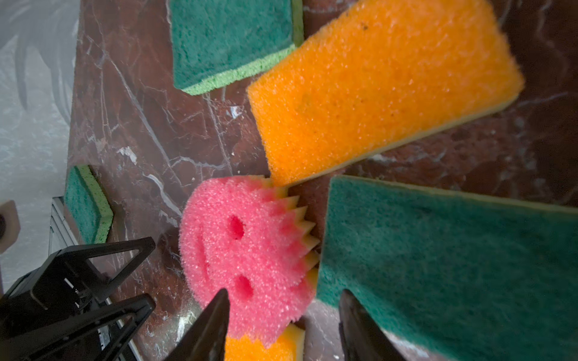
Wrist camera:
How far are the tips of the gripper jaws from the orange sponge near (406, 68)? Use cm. 11 centimeters
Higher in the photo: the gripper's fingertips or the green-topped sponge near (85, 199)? the green-topped sponge near (85, 199)
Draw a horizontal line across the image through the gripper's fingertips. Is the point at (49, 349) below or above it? below
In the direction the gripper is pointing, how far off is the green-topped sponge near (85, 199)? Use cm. 20 centimeters
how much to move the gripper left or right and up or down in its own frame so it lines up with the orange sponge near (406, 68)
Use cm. right: 5 centimeters, up: 9 centimeters
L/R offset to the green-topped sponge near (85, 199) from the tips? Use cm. left: 29 centimeters
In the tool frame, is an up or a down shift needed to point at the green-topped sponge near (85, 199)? down
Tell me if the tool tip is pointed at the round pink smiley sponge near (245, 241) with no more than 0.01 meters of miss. nope
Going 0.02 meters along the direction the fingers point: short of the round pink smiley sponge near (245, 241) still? yep
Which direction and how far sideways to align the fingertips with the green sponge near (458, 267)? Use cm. right: 8 centimeters
